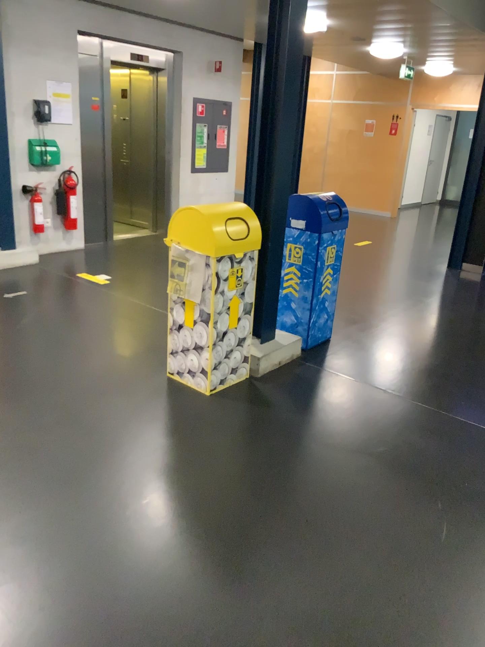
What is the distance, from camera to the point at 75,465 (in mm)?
2412

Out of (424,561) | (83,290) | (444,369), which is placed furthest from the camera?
(83,290)

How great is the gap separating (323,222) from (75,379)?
6.17 feet

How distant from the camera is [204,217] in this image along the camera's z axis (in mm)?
2922

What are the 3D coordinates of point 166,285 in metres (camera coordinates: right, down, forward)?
(-0.44, -0.18, 3.19)

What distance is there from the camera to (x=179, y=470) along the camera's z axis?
2.44m

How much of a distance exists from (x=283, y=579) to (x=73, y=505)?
0.87 m

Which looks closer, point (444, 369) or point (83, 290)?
point (444, 369)

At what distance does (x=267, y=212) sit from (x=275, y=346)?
92 cm

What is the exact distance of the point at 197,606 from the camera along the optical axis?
175cm

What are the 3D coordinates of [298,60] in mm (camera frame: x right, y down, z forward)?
(318, -1438, 3049)

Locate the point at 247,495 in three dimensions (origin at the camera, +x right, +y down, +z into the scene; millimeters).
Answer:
(26, 760, 2301)

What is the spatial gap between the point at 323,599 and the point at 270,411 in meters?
1.25

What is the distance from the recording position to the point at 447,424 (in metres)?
2.97

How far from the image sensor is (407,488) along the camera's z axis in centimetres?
242

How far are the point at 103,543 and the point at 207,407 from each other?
112 centimetres

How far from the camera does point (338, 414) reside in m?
3.00

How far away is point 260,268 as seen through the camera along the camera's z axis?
3.43m

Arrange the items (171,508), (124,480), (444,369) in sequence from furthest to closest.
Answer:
(444,369), (124,480), (171,508)

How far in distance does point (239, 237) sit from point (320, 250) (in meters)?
0.93

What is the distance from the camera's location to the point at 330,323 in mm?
4133

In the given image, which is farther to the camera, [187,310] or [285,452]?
[187,310]

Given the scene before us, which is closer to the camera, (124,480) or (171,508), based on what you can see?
(171,508)
